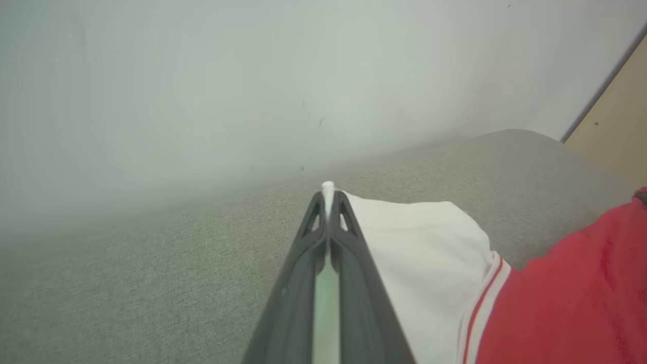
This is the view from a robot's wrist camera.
closer one? point [135, 12] / point [296, 114]
Answer: Point [135, 12].
What is the true 3D distance from point [178, 195] to point [135, 12]?
Answer: Approx. 9 inches.
If I'm looking through this camera, how far away is point [178, 195]?
Answer: Approx. 15 inches.
what is distance of point [449, 42] to the camera
Answer: Approx. 18 inches.
